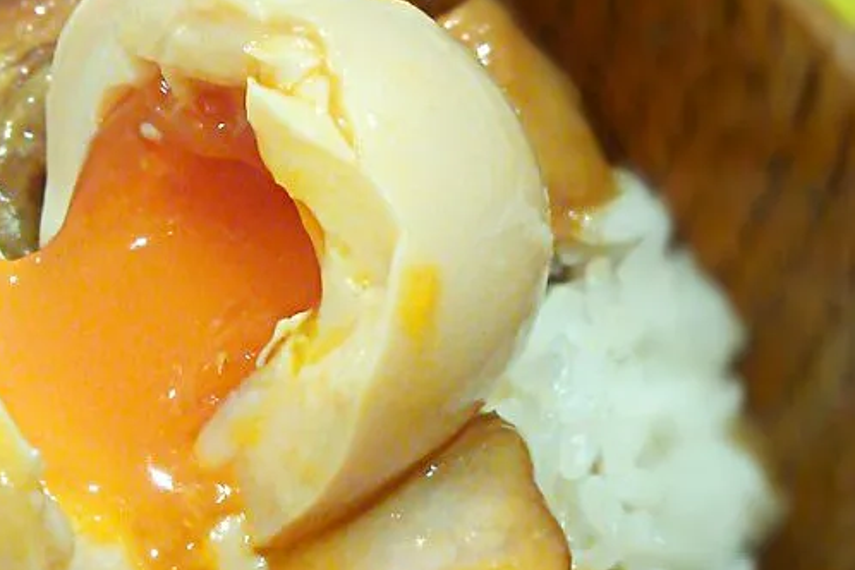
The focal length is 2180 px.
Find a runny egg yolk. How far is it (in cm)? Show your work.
Location: (138, 318)
Edges: (97, 534), (184, 86)
Apparent span = √((184 − 97)² + (534 − 86)²) = 456 px
Physical span ≈ 3.5 cm
Distance = focal length × physical span ÷ apparent span = 2180 × 3.5 ÷ 456 = 16.7 cm
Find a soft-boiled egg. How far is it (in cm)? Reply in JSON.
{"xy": [103, 352], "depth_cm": 16.6}
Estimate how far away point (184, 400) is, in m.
0.166
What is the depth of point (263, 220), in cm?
16.8
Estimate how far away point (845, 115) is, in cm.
18.3
